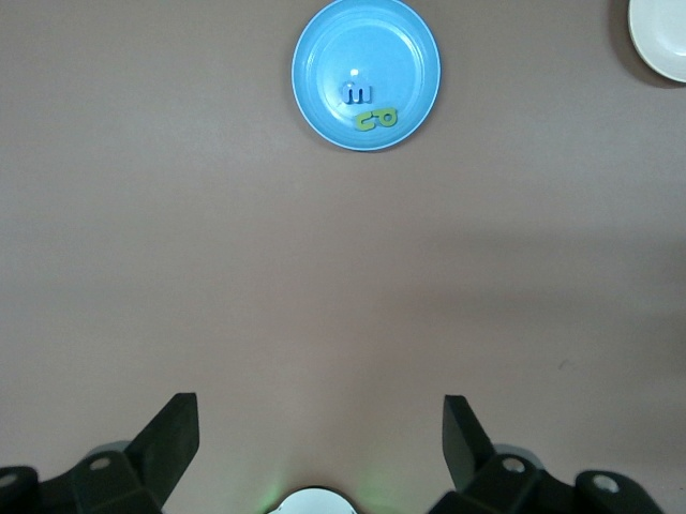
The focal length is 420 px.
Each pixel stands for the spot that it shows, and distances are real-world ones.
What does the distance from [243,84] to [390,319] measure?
408 millimetres

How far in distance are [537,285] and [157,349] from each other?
60.9 centimetres

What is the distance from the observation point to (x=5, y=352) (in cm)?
68.1

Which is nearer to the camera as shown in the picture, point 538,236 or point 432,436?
point 538,236

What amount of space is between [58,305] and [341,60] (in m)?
0.581

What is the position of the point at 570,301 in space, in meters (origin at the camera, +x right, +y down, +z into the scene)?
(0.343, 0.061, 0.632)

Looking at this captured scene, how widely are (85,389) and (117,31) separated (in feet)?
1.840

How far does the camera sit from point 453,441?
0.136m

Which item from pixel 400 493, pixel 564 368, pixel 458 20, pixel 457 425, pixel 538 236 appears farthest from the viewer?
pixel 400 493

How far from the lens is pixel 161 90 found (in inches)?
23.26

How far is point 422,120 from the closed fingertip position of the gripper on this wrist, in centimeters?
49.0

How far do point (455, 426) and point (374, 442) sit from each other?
61.1cm

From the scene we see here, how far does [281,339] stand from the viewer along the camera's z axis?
660 millimetres

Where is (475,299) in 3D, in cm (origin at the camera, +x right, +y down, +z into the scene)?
(19.8, 5.8, 63.6)

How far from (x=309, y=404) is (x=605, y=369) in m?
0.475

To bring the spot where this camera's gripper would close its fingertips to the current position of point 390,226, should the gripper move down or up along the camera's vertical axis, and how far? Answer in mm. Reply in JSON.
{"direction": "up", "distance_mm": 115}

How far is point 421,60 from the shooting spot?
56.1 cm

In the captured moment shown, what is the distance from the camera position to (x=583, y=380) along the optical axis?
2.153 feet

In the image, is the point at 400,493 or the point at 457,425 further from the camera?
the point at 400,493

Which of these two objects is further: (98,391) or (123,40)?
(98,391)

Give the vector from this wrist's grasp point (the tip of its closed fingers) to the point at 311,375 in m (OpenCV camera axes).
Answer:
(-0.046, 0.121, 0.506)

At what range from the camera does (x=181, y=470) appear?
13.4cm

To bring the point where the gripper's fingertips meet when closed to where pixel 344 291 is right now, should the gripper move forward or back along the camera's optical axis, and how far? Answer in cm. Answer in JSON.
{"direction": "forward", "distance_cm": 47.7}

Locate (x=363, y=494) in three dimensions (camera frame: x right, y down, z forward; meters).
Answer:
(0.030, 0.401, 0.711)

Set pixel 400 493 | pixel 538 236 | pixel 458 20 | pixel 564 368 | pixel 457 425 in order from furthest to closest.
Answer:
pixel 400 493, pixel 564 368, pixel 538 236, pixel 458 20, pixel 457 425

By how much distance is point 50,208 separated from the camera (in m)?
0.630

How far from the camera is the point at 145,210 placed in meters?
0.626
